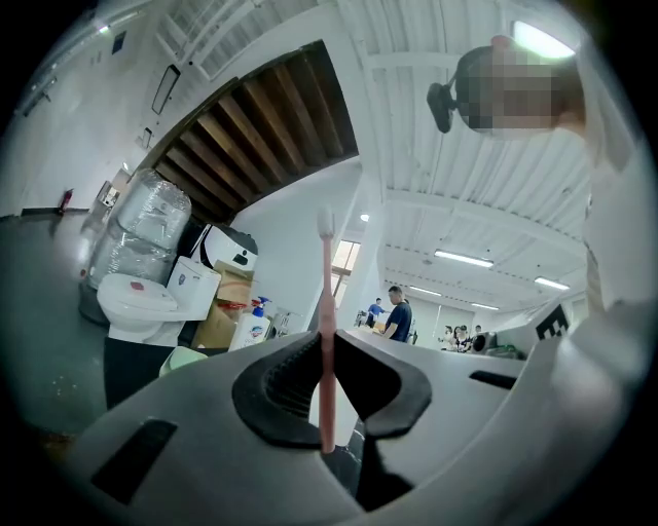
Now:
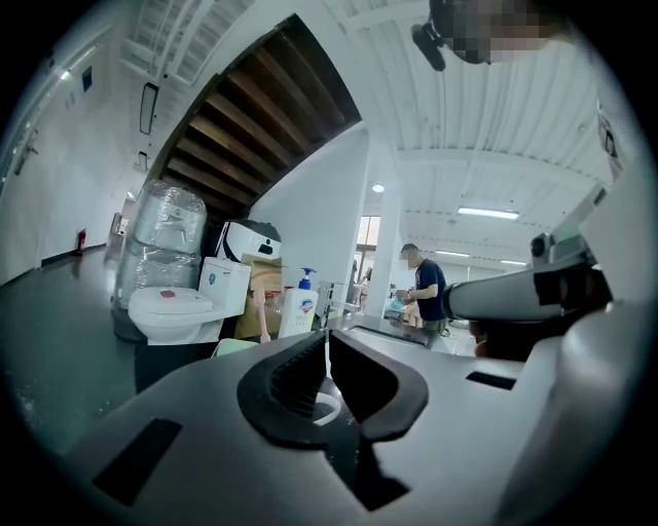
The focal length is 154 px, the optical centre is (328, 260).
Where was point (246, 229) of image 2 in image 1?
[225, 236]
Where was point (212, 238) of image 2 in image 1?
[191, 238]
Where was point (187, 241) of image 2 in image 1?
[166, 237]
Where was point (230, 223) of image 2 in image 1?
[212, 226]
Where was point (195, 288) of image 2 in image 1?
[164, 284]
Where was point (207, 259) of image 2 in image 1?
[181, 258]
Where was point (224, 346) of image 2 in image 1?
[178, 354]
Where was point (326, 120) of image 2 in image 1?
[325, 148]
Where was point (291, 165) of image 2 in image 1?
[284, 183]
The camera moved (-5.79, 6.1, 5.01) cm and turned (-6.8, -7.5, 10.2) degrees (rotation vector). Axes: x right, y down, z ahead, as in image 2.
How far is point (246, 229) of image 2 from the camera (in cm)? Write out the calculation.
In image 1: (225, 236)
Lens distortion: too large to triangulate
Depth by eye ≈ 121.3 cm
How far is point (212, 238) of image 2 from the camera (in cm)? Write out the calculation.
In image 1: (191, 238)
Lens distortion: too large to triangulate
Depth by eye ≈ 132.3 cm
